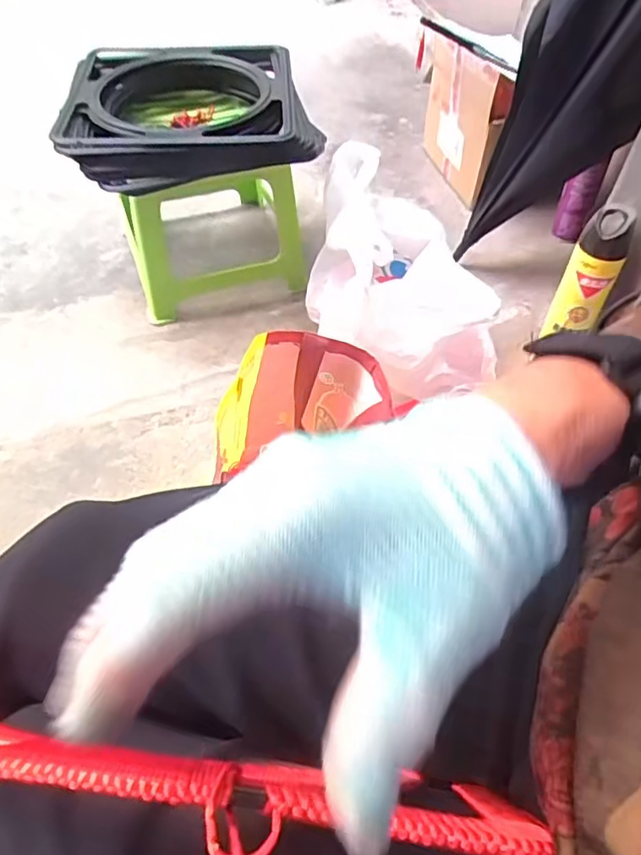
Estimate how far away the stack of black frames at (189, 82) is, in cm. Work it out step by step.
Opposite edges: (51, 141), (324, 134)
Real span ~ 42.4 cm
Span in the image = sqrt((324 - 51)**2 + (141 - 134)**2) = 273 px
Focal length ~ 580 px
Distance from the camera = focal length * real span / span in the image = 580 * 42.4 / 273 = 90.1 cm
